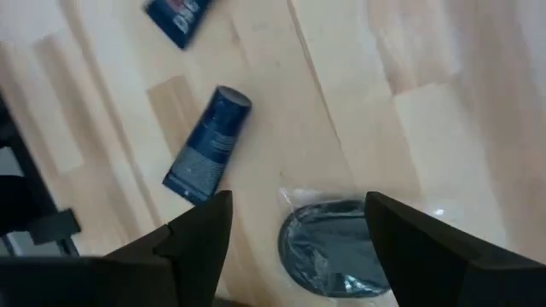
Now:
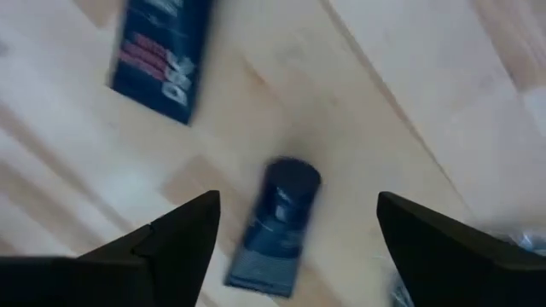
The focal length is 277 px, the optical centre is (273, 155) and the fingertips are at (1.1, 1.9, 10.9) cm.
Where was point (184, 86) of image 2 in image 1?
[189, 20]
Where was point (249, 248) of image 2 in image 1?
[189, 146]
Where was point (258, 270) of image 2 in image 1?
[190, 169]
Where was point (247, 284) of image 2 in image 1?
[179, 180]
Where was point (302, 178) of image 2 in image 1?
[239, 98]
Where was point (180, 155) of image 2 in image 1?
[169, 71]
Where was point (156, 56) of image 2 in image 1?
out of view
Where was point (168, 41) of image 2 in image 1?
out of view
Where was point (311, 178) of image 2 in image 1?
[245, 102]
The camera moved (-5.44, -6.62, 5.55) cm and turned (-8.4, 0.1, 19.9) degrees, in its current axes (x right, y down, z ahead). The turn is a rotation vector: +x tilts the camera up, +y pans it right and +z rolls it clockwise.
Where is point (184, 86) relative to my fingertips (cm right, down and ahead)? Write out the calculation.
Match in image 1: (189, 20)
Lens distortion: small
Without the rotation = (189, 20) rotated by (8.4, -0.1, -19.9) degrees = (130, 8)
Parallax in y = 8 - 86 = -78 px
Pixels from centre = 8 - 155 = -147 px
Depth = (focal length · move down - pixels from centre · move ahead) / parallax = (277 · (-6.62) - (-147) · 5.55) / (-78) = (-1833.74 - (-815.85)) / (-78) = -1017.89 / (-78) = 13.0 cm
Right of the camera = (x - centre x) · depth / focal length = (184 - 273) · 13.0 / 277 = -4.2 cm
Down from the camera = (y - centre y) · depth / focal length = (86 - 155) · 13.0 / 277 = -3.2 cm
From the fingertips = (right, down, depth) - fingertips = (-4.2, -3.2, 13.0) - (1.1, 1.9, 10.9) = (-5.3, -5.1, 2.1) cm
Would the fingertips close on that exact spot? no
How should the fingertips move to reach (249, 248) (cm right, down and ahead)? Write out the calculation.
Match in image 1: (189, 146)
Lens distortion: small
Without the rotation = (189, 146) rotated by (8.4, -0.1, -19.9) degrees = (183, 135)
Parallax in y = 135 - 248 = -113 px
Pixels from centre = 135 - 155 = -20 px
Depth = (focal length · move down - pixels from centre · move ahead) / parallax = (277 · (-6.62) - (-20) · 5.55) / (-113) = (-1833.74 - (-111)) / (-113) = -1722.74 / (-113) = 15.2 cm
Right of the camera = (x - centre x) · depth / focal length = (249 - 273) · 15.2 / 277 = -1.3 cm
Down from the camera = (y - centre y) · depth / focal length = (248 - 155) · 15.2 / 277 = 5.1 cm
From the fingertips = (right, down, depth) - fingertips = (-1.3, 5.1, 15.2) - (1.1, 1.9, 10.9) = (-2.4, 3.2, 4.3) cm
Would the fingertips close on that exact spot? no
